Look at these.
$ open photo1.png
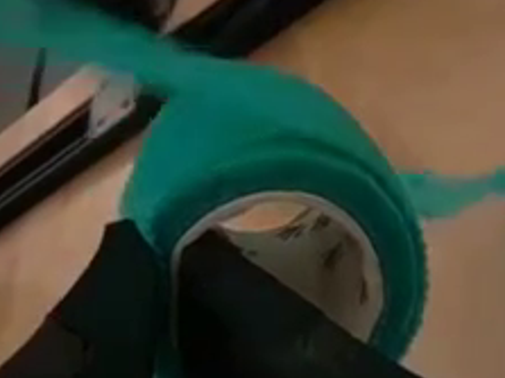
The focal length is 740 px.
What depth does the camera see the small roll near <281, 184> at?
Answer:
10.7 centimetres.
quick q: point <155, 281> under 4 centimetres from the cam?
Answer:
No.
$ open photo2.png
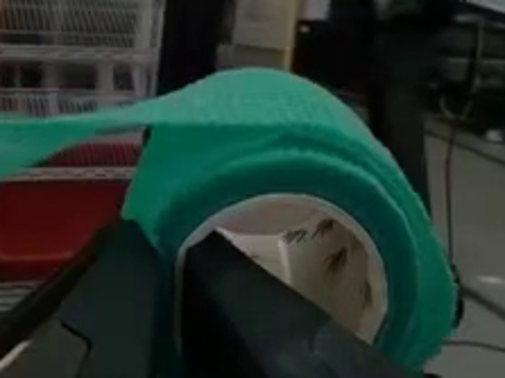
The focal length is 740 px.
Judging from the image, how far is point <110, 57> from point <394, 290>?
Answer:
216.1 centimetres.
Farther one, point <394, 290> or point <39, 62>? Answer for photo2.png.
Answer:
Point <39, 62>.
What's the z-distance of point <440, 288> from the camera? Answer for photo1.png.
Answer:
36.7 centimetres.
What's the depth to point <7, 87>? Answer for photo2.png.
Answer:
195.2 centimetres.
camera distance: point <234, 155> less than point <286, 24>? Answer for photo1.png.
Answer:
Yes.
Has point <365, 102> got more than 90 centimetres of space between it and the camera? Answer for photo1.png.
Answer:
No.
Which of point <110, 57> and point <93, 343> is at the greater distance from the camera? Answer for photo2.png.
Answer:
Point <110, 57>.
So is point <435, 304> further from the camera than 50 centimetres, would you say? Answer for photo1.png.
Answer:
No.
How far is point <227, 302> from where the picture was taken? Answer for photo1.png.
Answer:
8.2 centimetres.
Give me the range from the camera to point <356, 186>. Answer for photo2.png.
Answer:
10.9 centimetres.
